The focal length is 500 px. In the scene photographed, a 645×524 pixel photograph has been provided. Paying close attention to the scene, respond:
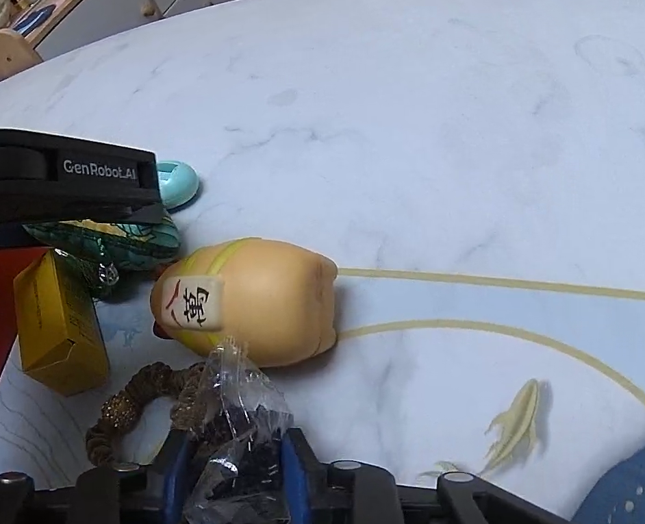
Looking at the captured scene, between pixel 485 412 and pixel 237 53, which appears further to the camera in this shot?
pixel 237 53

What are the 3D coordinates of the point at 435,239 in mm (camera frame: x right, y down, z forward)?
(49, -10, 219)

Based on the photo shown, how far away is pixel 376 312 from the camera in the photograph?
0.206 meters

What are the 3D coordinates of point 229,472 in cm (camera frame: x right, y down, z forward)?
(-2.1, 5.0, 11.4)

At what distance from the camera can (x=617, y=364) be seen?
0.538 ft

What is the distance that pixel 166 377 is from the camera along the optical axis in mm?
203

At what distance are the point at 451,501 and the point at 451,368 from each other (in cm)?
10.6

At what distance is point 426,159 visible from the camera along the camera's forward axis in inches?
9.79

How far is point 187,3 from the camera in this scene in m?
0.914

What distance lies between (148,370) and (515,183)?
0.185m

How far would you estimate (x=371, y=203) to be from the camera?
0.242 meters

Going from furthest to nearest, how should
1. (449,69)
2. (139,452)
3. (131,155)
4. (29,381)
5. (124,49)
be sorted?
1. (124,49)
2. (449,69)
3. (29,381)
4. (139,452)
5. (131,155)

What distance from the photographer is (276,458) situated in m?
0.123

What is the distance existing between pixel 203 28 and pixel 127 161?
329mm

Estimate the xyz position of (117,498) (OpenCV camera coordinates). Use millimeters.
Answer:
(-33, 39, 73)

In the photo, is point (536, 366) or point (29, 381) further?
point (29, 381)

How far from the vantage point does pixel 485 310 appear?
0.633ft

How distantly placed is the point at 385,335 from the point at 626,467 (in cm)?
10.6

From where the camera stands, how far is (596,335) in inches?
6.80

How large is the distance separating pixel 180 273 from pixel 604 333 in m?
0.161

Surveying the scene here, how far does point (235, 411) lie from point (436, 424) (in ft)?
0.260

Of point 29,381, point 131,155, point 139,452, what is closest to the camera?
point 131,155

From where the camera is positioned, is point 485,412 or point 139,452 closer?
point 485,412
